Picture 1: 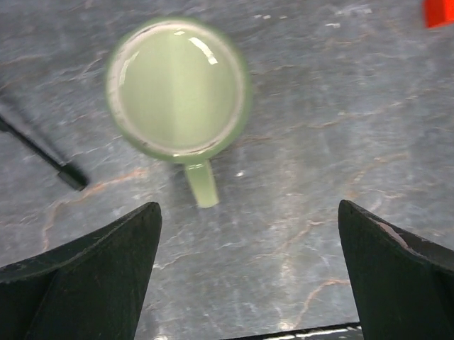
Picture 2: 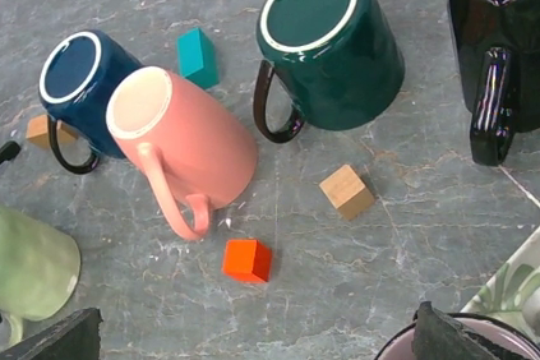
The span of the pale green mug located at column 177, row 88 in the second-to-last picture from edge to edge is 7.7 centimetres.
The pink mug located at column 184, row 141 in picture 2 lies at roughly 38.5 centimetres from the camera.
